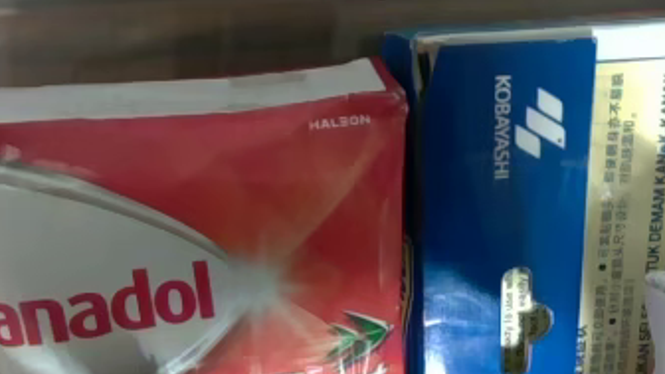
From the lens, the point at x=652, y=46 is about 106 mm away.
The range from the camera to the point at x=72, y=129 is 94 mm.
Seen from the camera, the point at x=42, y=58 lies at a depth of 126 mm.
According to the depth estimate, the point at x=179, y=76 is 130 mm from the camera.
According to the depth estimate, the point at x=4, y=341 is 99 mm from the camera.
